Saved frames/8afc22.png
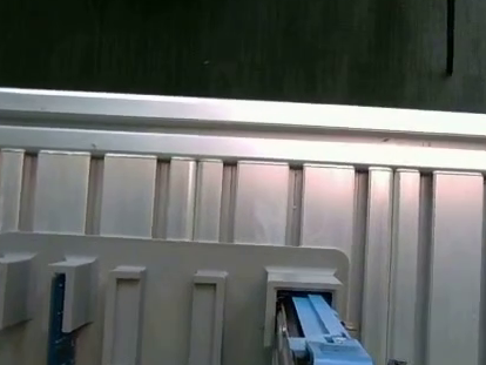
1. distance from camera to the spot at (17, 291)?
26.2 centimeters
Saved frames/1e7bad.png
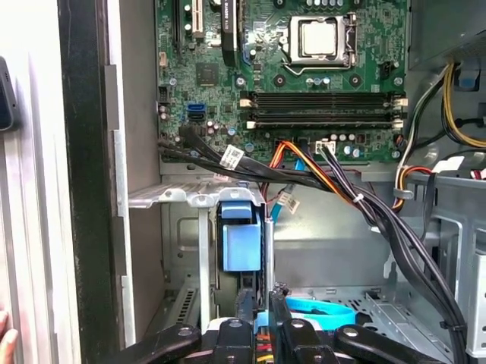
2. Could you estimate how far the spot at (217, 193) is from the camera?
16.8 centimeters
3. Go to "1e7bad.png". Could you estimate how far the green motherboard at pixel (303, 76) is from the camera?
29.7 centimeters
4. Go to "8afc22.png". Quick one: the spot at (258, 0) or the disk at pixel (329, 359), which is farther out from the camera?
the spot at (258, 0)
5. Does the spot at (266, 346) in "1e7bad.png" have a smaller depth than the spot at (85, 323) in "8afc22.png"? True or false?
true
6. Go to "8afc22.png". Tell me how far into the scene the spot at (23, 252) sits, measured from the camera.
27.6 centimeters
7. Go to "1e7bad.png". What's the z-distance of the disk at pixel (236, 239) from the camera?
16.9 centimeters
